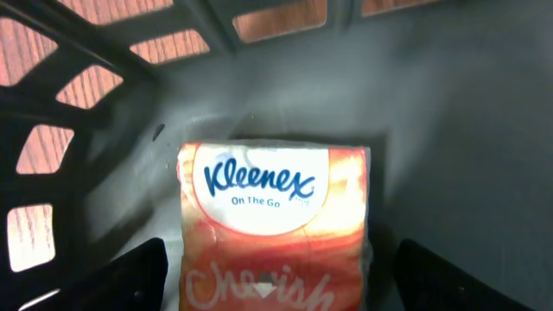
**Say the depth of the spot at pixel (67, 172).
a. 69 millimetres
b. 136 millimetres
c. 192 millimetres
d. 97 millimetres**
d

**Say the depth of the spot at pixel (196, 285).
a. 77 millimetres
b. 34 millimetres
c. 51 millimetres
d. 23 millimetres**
a

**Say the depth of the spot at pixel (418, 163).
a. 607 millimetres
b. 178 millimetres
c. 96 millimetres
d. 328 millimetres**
c

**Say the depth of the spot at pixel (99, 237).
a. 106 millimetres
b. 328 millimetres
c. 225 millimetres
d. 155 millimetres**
a

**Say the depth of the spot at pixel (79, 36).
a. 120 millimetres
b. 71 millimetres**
b

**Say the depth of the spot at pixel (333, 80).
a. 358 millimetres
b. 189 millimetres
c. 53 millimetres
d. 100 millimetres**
d

